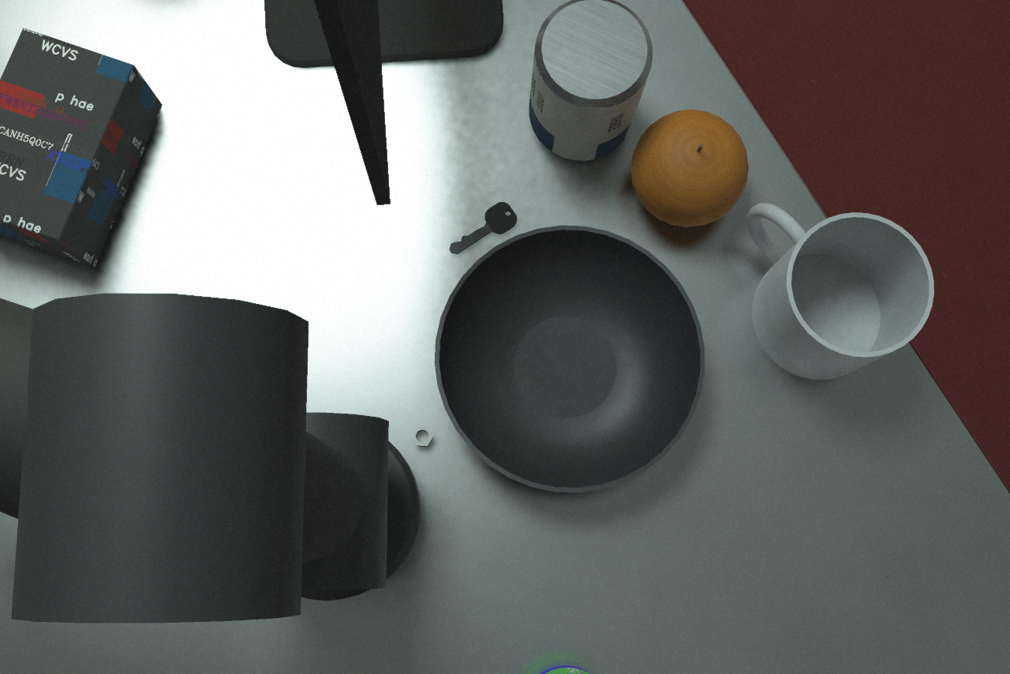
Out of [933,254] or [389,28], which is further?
[933,254]

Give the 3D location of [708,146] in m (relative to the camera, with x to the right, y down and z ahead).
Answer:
(0.132, -0.123, 0.773)

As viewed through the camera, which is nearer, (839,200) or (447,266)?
(447,266)

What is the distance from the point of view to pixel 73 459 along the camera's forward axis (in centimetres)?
35.0

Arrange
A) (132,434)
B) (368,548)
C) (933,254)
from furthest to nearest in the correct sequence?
(933,254) > (368,548) > (132,434)

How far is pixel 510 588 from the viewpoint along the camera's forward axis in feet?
2.598

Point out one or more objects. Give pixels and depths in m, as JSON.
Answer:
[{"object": "key", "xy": [491, 224], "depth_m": 0.833}, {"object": "box", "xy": [69, 144], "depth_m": 0.766}]

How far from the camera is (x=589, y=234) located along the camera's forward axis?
79.1 centimetres

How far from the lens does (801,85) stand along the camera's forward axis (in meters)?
1.683

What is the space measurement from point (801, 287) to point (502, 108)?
245 millimetres

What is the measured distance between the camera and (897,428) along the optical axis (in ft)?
2.676

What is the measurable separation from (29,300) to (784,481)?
53.1 centimetres

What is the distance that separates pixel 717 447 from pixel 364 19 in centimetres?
39.0

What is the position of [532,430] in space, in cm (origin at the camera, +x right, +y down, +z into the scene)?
(1.8, 6.3, 80.5)

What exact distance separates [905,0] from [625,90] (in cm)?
113.8

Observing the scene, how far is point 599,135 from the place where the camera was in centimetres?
79.2

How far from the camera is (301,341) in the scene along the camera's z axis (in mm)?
391

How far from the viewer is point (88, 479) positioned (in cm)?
34.6
